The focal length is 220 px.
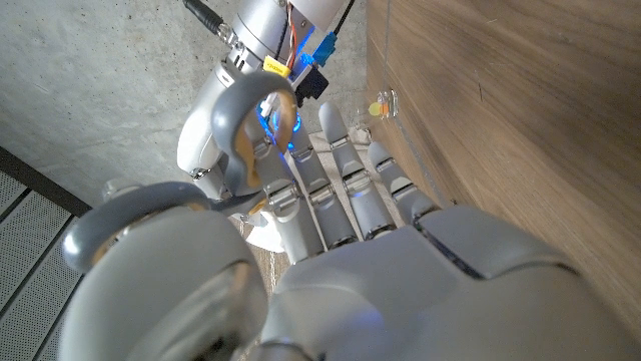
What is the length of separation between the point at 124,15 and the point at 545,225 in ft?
3.478

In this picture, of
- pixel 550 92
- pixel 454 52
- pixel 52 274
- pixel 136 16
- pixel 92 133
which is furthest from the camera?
pixel 52 274

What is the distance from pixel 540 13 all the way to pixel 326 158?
738 mm

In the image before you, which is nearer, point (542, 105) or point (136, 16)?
point (542, 105)

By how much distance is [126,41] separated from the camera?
72.7cm

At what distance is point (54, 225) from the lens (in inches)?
42.96

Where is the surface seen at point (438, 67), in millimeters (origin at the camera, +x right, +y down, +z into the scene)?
(195, -172, 355)

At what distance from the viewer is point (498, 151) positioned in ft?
0.850

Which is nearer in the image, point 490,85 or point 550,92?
point 550,92

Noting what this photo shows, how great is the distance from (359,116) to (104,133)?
108.9 cm

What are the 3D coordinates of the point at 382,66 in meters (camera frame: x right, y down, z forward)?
(0.189, -0.310, 0.633)

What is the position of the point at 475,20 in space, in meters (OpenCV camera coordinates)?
(0.188, -0.179, 0.262)

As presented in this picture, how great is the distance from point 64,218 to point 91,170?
29.2cm

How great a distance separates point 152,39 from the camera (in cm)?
72.8

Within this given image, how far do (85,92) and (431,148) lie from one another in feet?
3.861

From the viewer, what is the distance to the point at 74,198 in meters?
1.187

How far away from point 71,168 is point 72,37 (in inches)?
25.09

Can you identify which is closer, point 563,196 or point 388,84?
point 563,196

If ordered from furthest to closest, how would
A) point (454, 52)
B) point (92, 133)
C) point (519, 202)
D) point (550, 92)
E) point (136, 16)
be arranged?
1. point (92, 133)
2. point (136, 16)
3. point (454, 52)
4. point (519, 202)
5. point (550, 92)

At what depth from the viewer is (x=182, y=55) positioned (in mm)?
768

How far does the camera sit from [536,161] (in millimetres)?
214

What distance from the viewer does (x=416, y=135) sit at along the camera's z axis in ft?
1.566

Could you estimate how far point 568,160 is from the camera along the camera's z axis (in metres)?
0.185
